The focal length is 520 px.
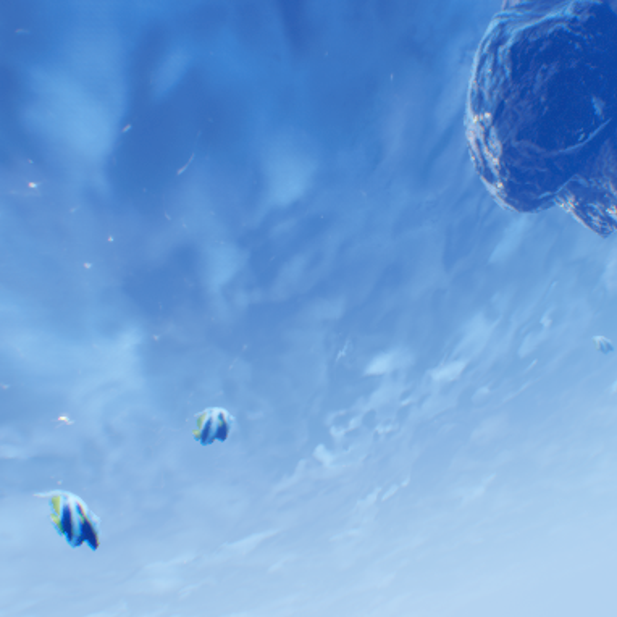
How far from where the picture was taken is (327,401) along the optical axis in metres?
18.7

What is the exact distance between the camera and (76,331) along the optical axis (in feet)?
43.1

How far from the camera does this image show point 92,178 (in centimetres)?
1006

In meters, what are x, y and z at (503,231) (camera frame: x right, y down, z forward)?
(5.53, -2.18, 13.92)

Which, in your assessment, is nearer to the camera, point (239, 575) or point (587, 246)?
point (587, 246)

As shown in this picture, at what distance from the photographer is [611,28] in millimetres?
6099

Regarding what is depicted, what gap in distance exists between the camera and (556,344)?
19928mm

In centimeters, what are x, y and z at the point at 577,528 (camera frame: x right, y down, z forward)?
(2677, 2164, 5053)

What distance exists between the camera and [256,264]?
41.8 ft

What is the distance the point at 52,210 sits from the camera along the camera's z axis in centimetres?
1043

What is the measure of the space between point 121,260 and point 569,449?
95.6 feet

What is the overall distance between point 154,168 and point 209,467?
13170mm

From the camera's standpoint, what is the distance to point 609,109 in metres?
6.50

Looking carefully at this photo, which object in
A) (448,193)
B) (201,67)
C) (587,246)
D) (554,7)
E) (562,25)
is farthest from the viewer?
(587,246)

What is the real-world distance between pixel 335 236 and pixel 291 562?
25574 millimetres

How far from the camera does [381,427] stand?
21463mm

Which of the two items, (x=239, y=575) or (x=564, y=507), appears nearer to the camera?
(x=239, y=575)

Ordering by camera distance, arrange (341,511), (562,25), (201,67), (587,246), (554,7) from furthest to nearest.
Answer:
1. (341,511)
2. (587,246)
3. (201,67)
4. (554,7)
5. (562,25)

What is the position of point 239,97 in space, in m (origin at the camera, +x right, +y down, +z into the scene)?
(-1.23, -3.90, 9.38)

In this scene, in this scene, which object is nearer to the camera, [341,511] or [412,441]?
[412,441]

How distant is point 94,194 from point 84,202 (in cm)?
27

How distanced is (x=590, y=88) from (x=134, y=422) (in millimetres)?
15079

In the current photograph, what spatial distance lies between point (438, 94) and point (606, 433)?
28156mm
